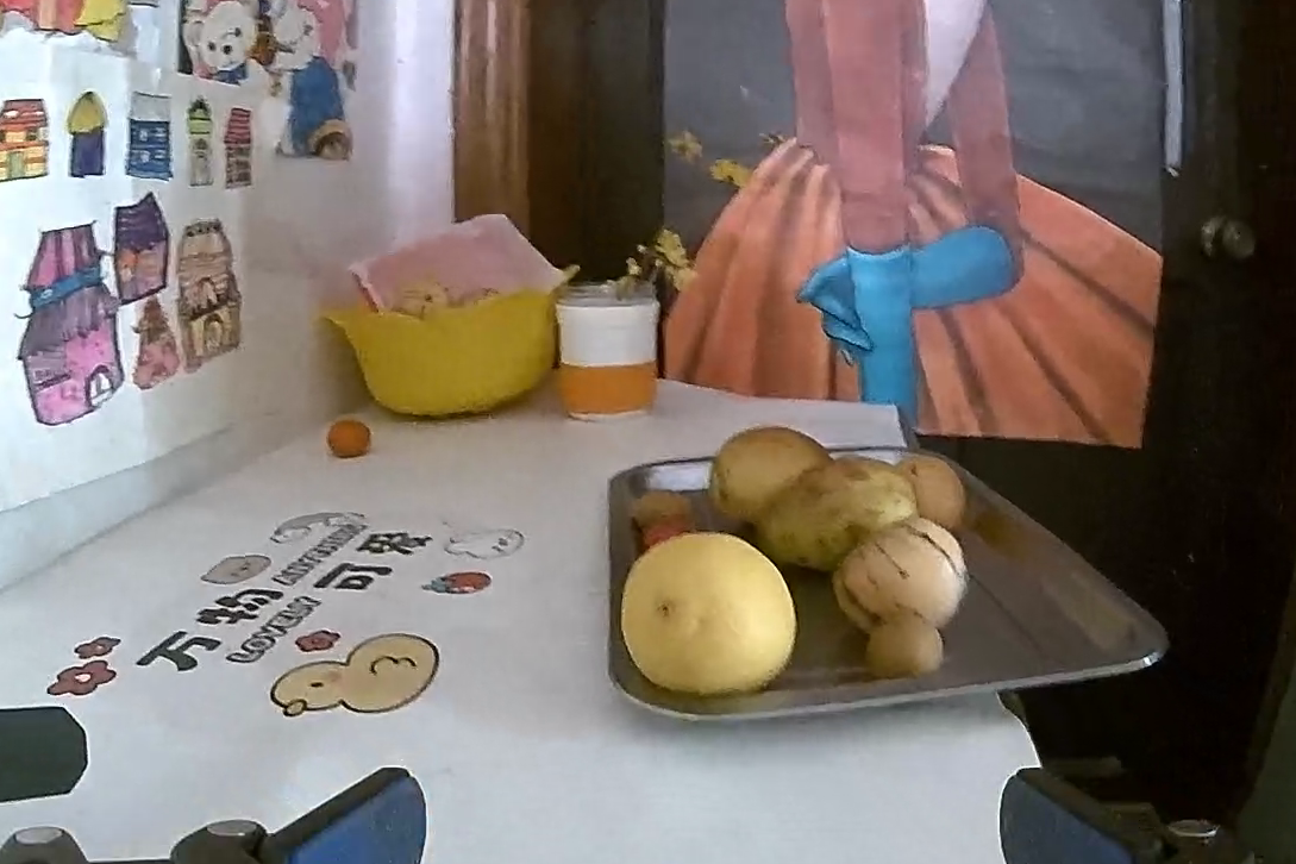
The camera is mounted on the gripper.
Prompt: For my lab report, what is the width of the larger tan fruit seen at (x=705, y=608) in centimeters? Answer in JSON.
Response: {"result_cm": 5.5}

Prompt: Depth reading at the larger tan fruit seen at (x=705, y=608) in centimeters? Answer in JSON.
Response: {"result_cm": 26.7}

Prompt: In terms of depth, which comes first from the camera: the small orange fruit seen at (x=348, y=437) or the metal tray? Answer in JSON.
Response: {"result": "metal tray"}

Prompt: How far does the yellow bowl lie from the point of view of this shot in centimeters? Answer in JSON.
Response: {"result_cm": 66.1}

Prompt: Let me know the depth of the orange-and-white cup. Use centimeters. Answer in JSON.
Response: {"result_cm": 67.0}

